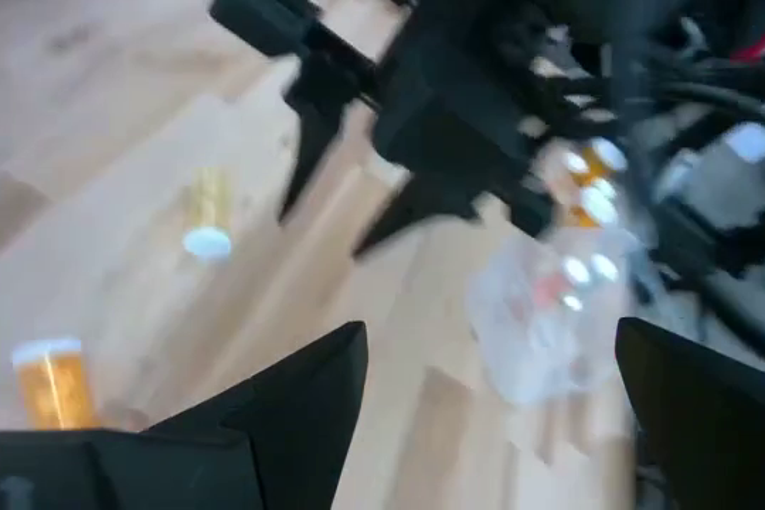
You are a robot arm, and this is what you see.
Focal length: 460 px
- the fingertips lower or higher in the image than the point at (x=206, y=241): lower
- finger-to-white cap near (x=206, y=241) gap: 25.7 cm
